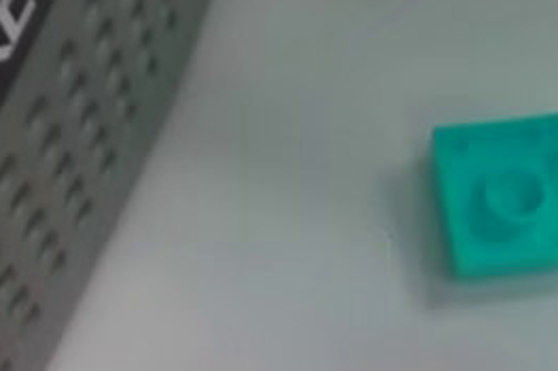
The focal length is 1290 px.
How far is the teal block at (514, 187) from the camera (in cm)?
27.9
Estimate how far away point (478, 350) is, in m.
0.265
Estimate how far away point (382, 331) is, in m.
0.264
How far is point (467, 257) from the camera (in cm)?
26.4
